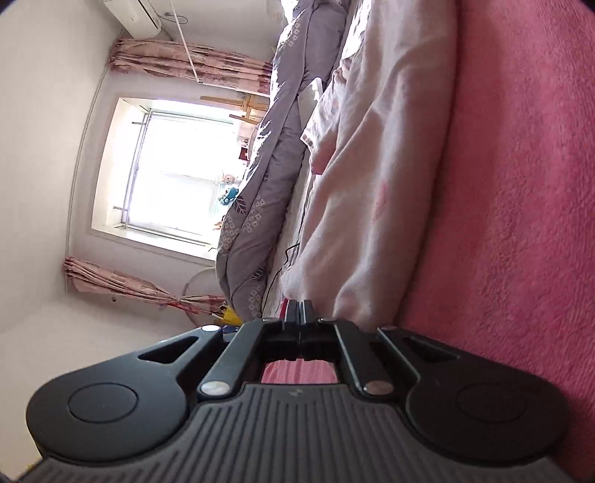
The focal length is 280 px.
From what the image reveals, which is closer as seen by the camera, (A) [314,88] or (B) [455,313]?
(B) [455,313]

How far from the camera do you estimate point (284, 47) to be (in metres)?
0.898

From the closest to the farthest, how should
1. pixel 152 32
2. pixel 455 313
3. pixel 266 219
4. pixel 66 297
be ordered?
pixel 455 313 → pixel 266 219 → pixel 152 32 → pixel 66 297

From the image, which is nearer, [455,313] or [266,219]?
[455,313]

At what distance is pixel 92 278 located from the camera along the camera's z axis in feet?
7.280

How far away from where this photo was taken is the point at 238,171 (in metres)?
3.088

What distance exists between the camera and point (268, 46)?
2141 mm

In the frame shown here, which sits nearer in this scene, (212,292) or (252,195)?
(252,195)

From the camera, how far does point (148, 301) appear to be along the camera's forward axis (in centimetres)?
237.5

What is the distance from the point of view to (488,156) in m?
0.083

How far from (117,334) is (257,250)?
79.03 inches

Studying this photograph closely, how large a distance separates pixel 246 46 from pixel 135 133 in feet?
5.560

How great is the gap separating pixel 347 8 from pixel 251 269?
1101 mm

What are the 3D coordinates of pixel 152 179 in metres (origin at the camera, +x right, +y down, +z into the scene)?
(-1.792, -0.770, 2.997)

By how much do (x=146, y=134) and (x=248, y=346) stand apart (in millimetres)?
3578

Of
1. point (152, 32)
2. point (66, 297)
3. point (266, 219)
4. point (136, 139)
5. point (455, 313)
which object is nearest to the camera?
point (455, 313)

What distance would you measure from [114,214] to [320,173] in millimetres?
3337

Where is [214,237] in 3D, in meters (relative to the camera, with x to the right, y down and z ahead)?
(-1.015, -0.062, 3.229)

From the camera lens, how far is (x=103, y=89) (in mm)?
2062

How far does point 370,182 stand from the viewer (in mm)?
147

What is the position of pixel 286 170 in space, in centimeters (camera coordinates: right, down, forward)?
(-4.4, -25.2, 95.9)

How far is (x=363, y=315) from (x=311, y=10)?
114.9 cm

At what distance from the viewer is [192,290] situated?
255.0 centimetres
